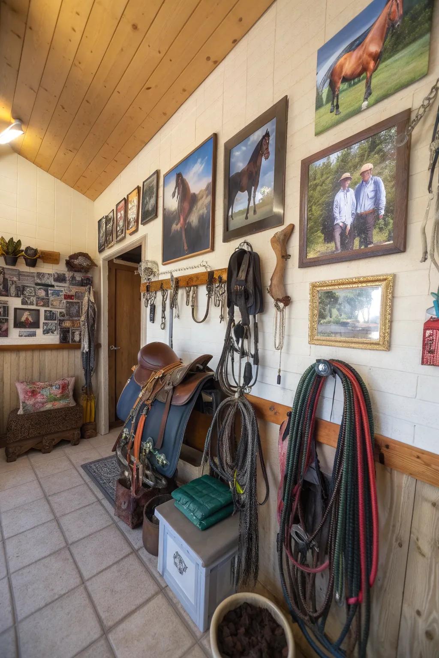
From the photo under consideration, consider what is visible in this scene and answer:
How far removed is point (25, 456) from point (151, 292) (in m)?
2.34

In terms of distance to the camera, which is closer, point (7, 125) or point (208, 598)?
point (208, 598)

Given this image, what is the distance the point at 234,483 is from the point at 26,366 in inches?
121

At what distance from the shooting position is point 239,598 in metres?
1.12

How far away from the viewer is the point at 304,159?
1206mm

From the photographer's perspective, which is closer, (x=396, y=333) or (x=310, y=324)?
(x=396, y=333)

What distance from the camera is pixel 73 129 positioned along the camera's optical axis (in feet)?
7.96

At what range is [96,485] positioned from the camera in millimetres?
2361

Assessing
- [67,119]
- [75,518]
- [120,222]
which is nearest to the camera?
[75,518]

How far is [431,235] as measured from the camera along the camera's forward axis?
85 cm

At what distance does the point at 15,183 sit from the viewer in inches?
120

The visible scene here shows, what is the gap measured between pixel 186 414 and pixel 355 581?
952mm

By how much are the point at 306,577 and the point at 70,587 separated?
127 centimetres

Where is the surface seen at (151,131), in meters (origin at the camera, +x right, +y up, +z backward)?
(-0.61, 1.77, -2.32)

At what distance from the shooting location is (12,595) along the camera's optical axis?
4.45 feet

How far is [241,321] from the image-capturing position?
1.41 metres

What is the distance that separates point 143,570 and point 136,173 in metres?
3.27

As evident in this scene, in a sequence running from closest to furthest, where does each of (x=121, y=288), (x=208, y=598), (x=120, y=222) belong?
(x=208, y=598), (x=120, y=222), (x=121, y=288)

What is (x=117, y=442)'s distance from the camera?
182 centimetres

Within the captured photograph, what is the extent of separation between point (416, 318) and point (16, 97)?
340 centimetres

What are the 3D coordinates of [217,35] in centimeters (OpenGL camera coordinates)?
(-1, 171, -151)

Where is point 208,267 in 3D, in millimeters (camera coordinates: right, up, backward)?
(-79, 425, -1783)
